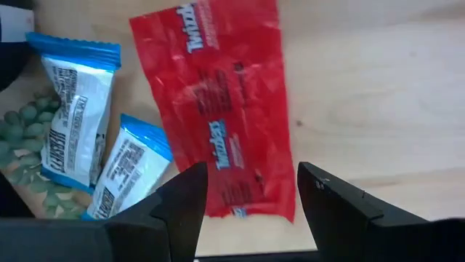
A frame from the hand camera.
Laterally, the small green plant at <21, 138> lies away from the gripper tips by 109 millimetres left.
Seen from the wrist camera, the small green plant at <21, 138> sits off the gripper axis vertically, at 16 millimetres up.
